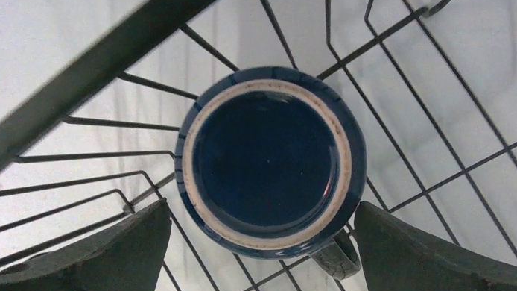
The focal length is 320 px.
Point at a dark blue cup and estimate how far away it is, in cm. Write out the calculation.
Pixel: (270, 152)
Opposite edges: (264, 258), (276, 66)
Apparent size = sqrt((276 - 264)^2 + (258 - 66)^2) = 192 px
True size: about 7.8 cm
Distance = focal length * true size / apparent size = 320 * 7.8 / 192 = 13.0 cm
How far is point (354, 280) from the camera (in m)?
0.234
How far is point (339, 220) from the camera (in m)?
0.127
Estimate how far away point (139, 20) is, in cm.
9.4
